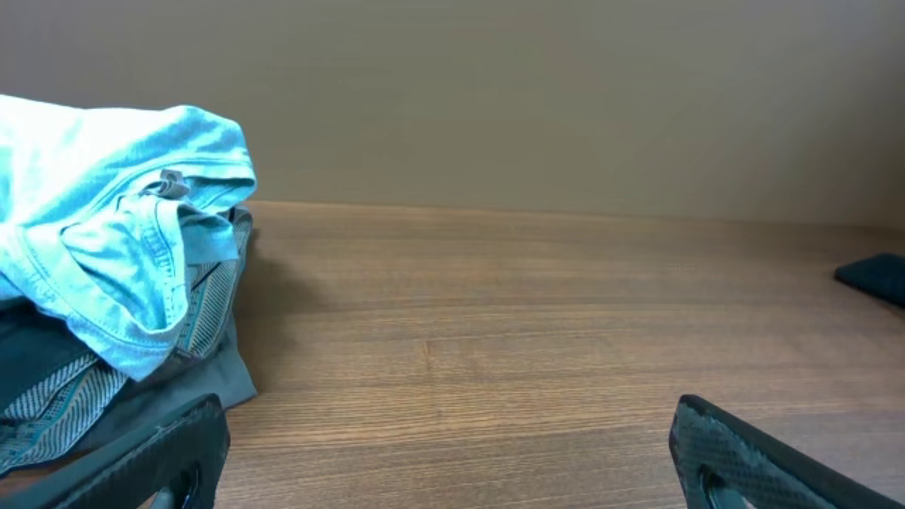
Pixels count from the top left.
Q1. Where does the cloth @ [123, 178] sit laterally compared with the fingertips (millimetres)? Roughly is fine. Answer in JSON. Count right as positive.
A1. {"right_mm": -211}

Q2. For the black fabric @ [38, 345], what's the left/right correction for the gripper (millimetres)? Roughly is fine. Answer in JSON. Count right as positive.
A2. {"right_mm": -197}

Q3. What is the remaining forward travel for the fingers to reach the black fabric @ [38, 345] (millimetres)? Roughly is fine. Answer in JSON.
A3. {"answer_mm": 105}

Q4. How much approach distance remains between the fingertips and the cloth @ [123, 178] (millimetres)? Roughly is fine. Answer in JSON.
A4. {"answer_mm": 212}

